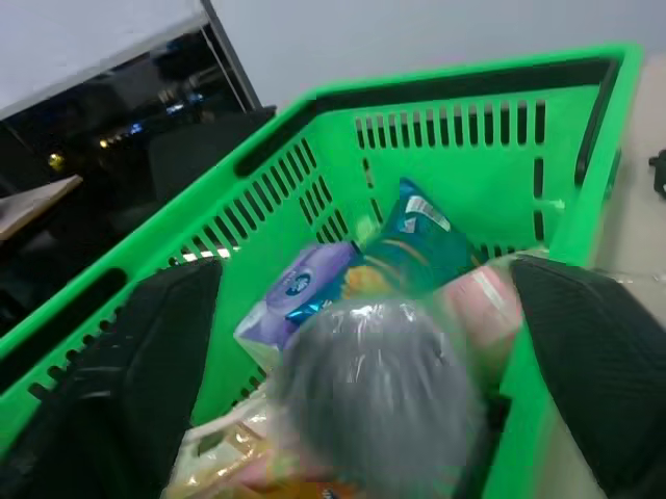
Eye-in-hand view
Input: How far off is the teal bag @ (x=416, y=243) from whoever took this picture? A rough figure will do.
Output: Estimated at 28 cm.
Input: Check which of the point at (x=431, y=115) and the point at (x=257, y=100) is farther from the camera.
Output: It's the point at (x=257, y=100).
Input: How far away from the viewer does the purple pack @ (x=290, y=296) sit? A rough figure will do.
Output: Roughly 28 cm.
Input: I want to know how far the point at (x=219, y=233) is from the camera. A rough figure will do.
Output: About 29 cm.
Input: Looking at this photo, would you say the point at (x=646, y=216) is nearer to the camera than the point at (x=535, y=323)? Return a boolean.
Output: false
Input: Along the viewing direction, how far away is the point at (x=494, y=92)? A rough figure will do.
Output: Roughly 26 cm.
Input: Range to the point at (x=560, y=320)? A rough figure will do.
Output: Estimated at 8 cm.
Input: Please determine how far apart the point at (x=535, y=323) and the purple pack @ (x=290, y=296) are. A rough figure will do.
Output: It comes to 21 cm.
